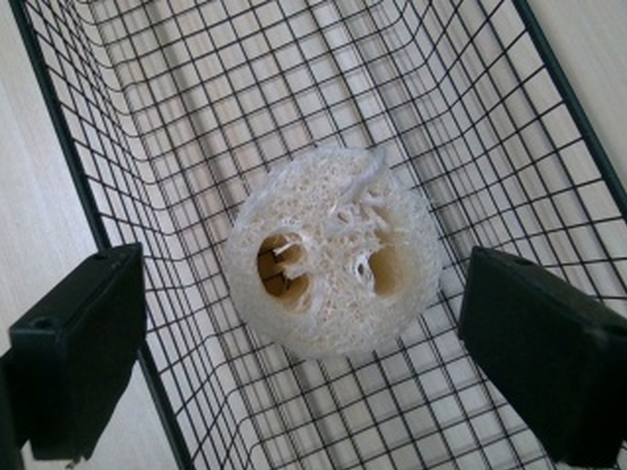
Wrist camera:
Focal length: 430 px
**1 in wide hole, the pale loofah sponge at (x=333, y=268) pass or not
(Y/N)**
N

